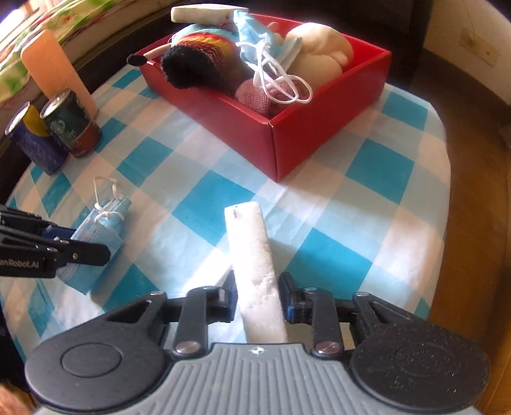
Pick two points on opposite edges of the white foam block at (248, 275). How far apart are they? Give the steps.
Physical size ≈ 1.8 cm
Opposite edges: (235, 278), (274, 270)
Size in the image = √((274 − 235)² + (278 − 270)²) = 40 px
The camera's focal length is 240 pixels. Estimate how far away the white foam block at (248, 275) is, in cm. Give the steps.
Distance = focal length × physical size ÷ size in the image = 240 × 1.8 ÷ 40 = 10.8 cm
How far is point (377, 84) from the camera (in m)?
0.198
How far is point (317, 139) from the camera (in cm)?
19.1
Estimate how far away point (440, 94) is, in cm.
59.3
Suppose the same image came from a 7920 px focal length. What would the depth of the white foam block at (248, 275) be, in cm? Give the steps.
Distance = focal length × physical size ÷ size in the image = 7920 × 1.8 ÷ 40 = 356.4 cm
